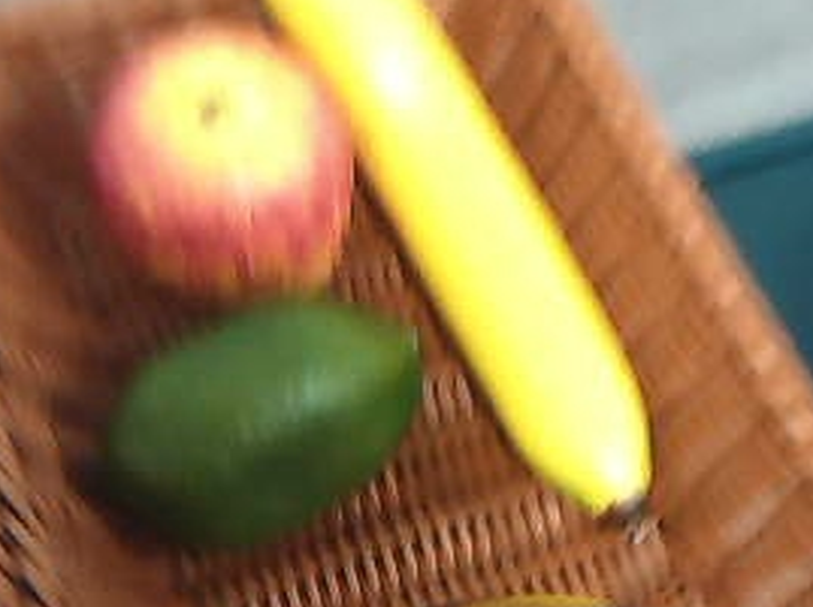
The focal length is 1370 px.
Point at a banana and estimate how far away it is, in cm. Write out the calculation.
Pixel: (515, 297)
Edge pixels: (382, 198), (500, 132)
Apparent size = √((500 - 382)² + (198 - 132)²) = 135 px
Physical size ≈ 3.8 cm
Depth = focal length × physical size / apparent size = 1370 × 3.8 / 135 = 38.6 cm
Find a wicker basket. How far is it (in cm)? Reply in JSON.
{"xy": [775, 548], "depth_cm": 34.6}
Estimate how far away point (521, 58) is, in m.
0.407
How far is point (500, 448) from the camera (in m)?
0.379
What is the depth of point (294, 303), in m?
0.335
